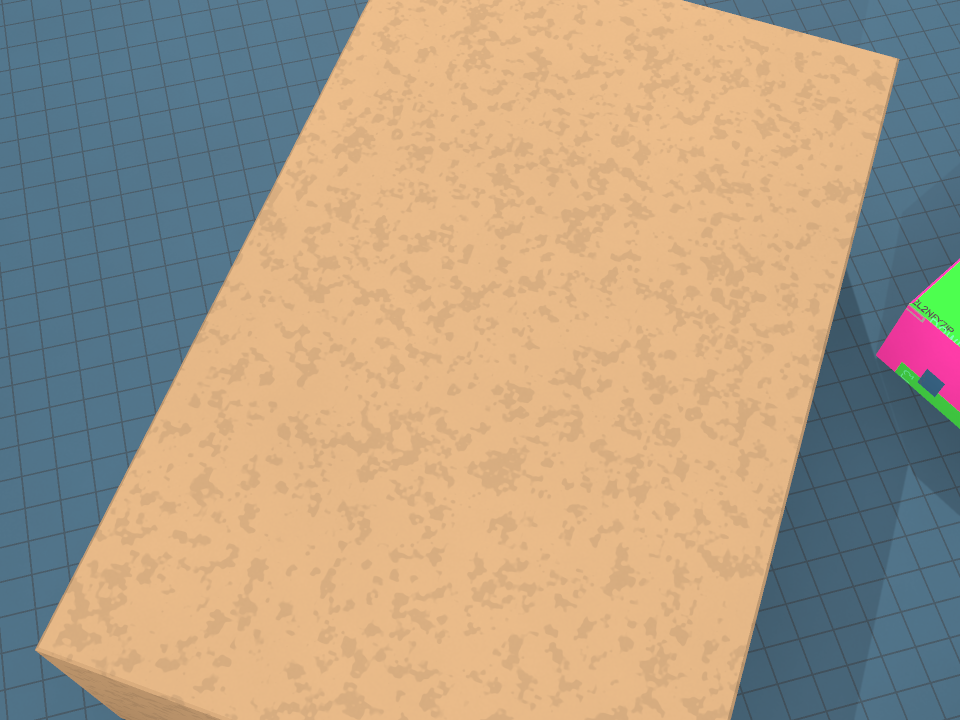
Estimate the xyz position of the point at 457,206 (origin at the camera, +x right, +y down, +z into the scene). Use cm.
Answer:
(-0.6, -4.3, 35.1)

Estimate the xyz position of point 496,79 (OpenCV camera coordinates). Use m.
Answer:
(0.005, -0.083, 0.371)

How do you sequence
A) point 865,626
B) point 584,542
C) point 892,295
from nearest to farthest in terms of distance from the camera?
point 584,542
point 865,626
point 892,295

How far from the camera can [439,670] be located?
29.3cm

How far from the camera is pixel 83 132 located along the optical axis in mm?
463

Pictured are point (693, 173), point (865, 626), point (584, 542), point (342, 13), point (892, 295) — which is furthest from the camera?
point (342, 13)

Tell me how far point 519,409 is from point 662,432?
0.037m

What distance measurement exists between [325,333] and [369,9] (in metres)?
0.112

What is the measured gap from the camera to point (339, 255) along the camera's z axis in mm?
343

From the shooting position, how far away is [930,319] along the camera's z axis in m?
0.390

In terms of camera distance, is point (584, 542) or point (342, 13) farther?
point (342, 13)

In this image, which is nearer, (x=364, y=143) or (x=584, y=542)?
(x=584, y=542)

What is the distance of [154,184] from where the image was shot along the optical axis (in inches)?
17.85

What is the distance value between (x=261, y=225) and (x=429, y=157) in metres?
0.052

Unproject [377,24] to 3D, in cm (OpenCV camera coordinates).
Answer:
(-3.1, -10.2, 38.0)

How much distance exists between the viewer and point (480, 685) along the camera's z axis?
0.956 feet

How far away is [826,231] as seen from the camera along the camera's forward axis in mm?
348

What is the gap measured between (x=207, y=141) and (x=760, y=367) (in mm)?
234

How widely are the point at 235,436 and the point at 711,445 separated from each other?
0.121 meters

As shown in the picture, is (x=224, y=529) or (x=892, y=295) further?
(x=892, y=295)

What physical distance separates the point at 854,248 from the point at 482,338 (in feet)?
0.580

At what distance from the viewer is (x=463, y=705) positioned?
0.949 ft

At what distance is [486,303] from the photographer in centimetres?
33.7
